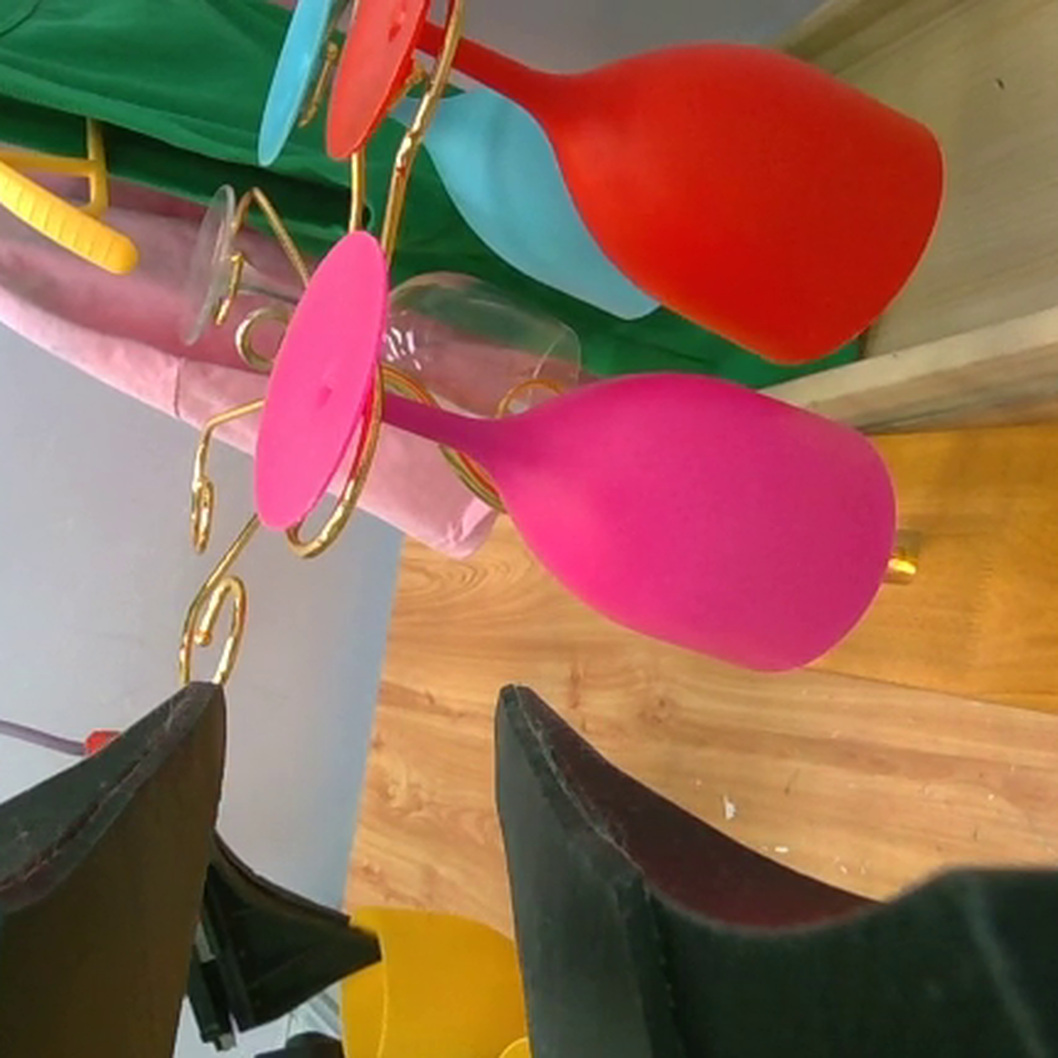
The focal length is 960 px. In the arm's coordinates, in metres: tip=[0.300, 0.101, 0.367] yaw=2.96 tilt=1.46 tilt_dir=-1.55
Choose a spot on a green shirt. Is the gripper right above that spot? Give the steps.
Green shirt: pixel (173, 75)
Going straight down, the gripper lands: right of the image
Offset right in the image ≈ -0.184 m
Offset up in the image ≈ 0.376 m
Image right, in the arm's axes = (cos(yaw), sin(yaw)) = (cos(2.96), sin(2.96)) = (-0.984, 0.181)
Image up, in the arm's axes = (-sin(yaw), cos(yaw)) = (-0.181, -0.984)
Move = offset right × image right + offset up × image up = -0.184 × (-0.984, 0.181) + 0.376 × (-0.181, -0.984) = (0.113, -0.403) m
Target = tip + move = (0.300, 0.101) + (0.113, -0.403) = (0.413, -0.302) m
Length of the move = √(0.113² + (-0.403)²) = 0.419 m
Lined up (within 0.02 m)? 0.419 ≥ 0.02, so no
